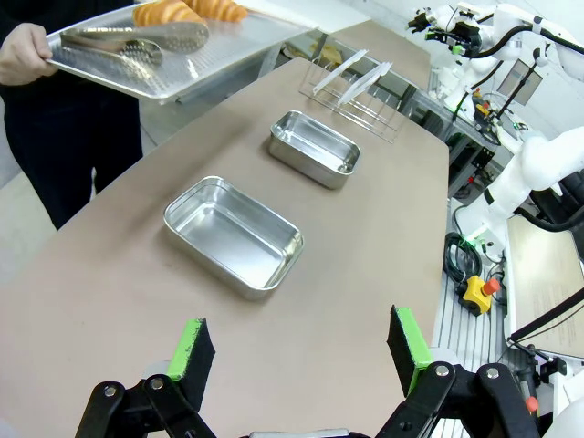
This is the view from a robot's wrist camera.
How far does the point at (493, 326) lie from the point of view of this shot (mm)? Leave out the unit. 782
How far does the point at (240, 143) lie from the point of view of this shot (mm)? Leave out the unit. 655
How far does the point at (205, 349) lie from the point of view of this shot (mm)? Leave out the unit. 129
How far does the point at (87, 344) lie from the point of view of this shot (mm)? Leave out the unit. 335
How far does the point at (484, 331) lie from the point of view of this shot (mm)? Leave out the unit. 759
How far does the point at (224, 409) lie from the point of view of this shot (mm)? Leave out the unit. 352
